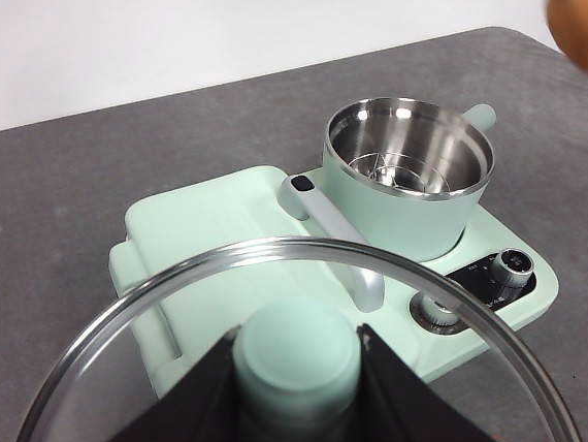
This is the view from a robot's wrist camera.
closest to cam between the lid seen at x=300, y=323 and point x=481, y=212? the lid seen at x=300, y=323
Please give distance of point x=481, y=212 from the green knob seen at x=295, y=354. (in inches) 17.6 inches
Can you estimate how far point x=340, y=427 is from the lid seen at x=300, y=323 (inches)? 1.0 inches
